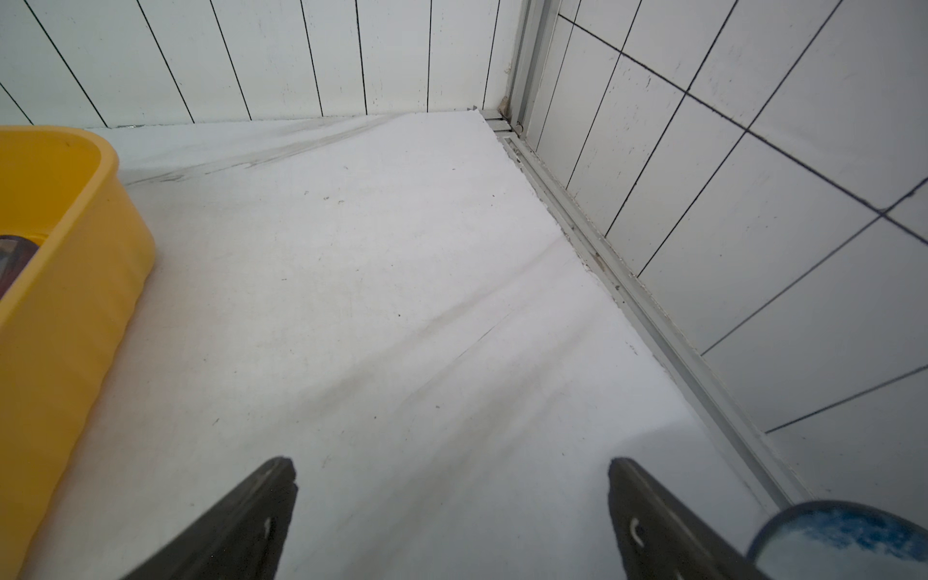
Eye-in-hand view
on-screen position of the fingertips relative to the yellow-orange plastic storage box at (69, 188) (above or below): below
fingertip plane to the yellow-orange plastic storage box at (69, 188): 5.5 inches
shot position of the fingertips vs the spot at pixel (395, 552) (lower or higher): higher
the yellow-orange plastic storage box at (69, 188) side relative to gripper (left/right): left
